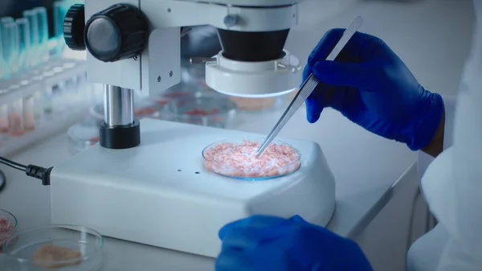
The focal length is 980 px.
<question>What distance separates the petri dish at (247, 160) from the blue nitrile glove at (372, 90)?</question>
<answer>around 6.0 in</answer>
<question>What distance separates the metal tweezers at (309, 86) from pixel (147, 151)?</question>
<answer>around 6.3 in</answer>
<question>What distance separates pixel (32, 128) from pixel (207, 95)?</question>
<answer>around 9.4 in</answer>
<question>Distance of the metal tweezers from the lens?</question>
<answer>around 34.9 in</answer>
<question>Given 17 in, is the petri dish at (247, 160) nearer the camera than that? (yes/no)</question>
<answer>no</answer>
